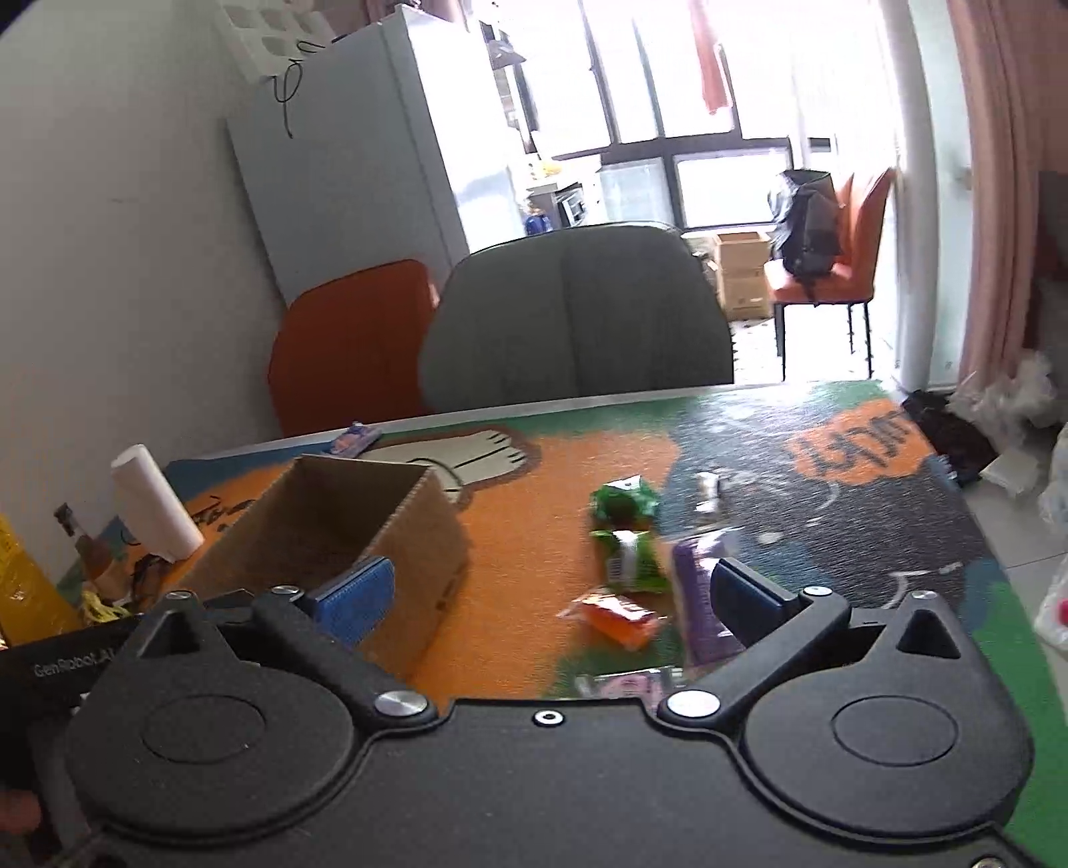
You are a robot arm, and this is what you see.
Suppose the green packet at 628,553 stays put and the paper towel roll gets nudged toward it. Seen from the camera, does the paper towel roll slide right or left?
Right.
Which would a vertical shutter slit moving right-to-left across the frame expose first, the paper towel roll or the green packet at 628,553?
The green packet.
